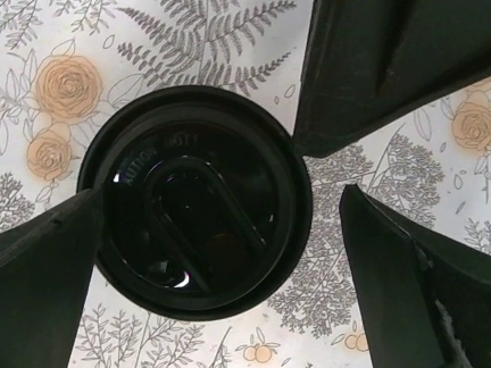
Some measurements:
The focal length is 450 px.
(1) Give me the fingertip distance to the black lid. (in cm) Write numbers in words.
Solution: One centimetre
